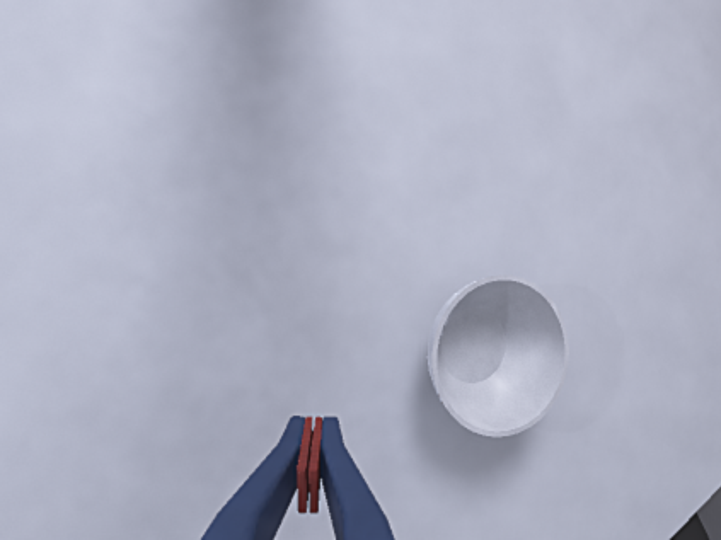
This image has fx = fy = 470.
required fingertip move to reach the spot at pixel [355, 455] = Right: 17 mm / down: 77 mm / forward: 121 mm.
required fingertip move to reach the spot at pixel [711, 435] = Right: 294 mm / down: 107 mm / forward: 212 mm.
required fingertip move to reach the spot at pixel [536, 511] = Right: 140 mm / down: 134 mm / forward: 156 mm.
